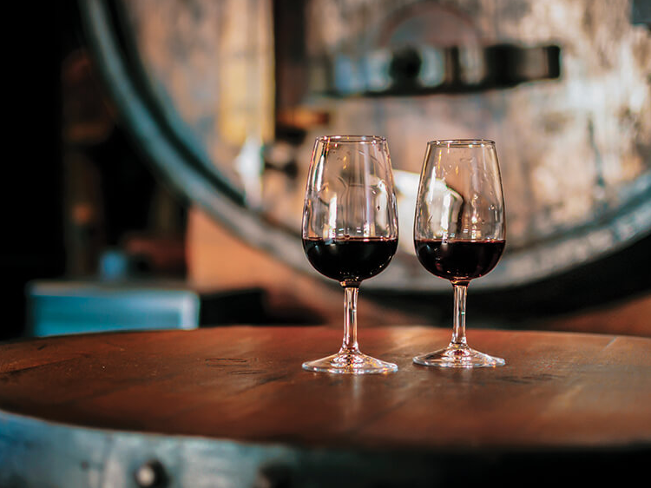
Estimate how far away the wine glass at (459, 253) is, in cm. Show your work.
Opposite edges: (459, 140), (459, 368)
Physical size ≈ 21.0 cm
Size in the image = 368 - 140 = 228 px
Focal length ≈ 950 px
Distance from the camera = focal length · physical size / size in the image = 950 · 21.0 / 228 = 87.5 cm
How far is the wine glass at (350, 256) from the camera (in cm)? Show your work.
Opposite edges: (350, 135), (350, 373)
Physical size ≈ 20.8 cm
Size in the image = 373 - 135 = 238 px
Distance from the camera = focal length · physical size / size in the image = 950 · 20.8 / 238 = 83.0 cm
